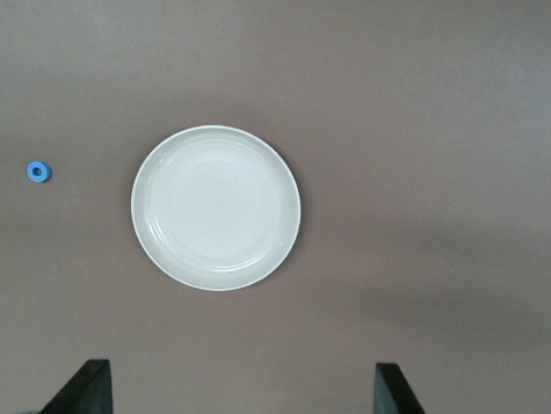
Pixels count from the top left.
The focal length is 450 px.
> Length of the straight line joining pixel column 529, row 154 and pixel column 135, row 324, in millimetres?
535mm
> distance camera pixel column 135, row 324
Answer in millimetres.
589mm
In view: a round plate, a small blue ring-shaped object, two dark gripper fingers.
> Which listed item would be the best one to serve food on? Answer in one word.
Plate
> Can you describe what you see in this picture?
A round, pale plate and a small blue ring-shaped object lie on a plain brownish-grey surface, with two dark gripper fingers showing at the bottom edge.
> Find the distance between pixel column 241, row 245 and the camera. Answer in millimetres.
556mm
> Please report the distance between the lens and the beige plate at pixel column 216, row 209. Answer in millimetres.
547mm
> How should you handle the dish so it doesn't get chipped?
Grip the rim gently, set down softly
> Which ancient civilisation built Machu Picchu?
The Inca
